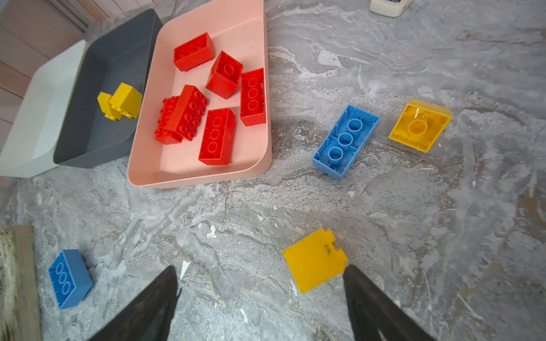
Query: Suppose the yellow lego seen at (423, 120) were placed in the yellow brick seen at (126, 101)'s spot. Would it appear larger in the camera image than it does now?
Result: No.
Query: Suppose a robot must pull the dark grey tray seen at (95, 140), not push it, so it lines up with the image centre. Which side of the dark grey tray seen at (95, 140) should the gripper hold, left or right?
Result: Right.
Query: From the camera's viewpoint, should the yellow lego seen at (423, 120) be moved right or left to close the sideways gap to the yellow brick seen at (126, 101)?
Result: Left.
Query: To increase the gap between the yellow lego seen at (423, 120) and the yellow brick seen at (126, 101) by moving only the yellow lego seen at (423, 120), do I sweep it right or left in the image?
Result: Right.
